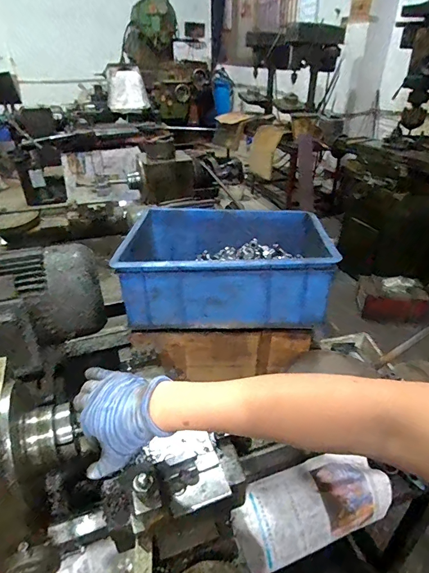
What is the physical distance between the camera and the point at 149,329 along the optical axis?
2.303ft

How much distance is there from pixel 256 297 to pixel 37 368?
1.341 ft

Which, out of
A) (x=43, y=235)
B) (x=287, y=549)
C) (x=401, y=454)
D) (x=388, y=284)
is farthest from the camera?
(x=388, y=284)

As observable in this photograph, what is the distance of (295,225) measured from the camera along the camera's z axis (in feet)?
2.883

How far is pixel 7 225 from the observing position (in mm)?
1264

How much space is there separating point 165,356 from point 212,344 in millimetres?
99

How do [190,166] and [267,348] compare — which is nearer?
[267,348]

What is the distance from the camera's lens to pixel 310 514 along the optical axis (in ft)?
1.811

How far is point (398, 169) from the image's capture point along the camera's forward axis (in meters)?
2.164

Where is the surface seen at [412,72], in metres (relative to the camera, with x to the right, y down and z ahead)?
(1.100, -1.187, 2.060)

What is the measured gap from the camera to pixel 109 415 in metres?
0.385

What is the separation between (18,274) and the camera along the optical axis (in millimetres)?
683

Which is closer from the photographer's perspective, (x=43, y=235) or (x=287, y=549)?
(x=287, y=549)

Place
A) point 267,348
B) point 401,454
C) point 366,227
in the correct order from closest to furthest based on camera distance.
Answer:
point 401,454, point 267,348, point 366,227

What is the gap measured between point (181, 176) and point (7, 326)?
2.921 feet

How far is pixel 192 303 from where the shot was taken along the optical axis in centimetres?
67.1

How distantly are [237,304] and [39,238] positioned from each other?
3.034ft

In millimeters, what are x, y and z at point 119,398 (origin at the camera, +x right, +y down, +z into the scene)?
(-101, 120, 392)

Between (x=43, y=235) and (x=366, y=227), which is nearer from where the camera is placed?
(x=43, y=235)

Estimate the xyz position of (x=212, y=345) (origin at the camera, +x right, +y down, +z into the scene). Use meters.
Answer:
(-0.004, 0.117, 0.725)

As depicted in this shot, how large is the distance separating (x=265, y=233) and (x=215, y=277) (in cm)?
31.7

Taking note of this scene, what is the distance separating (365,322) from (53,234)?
1.871 m

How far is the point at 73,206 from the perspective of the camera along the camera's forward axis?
1314 millimetres
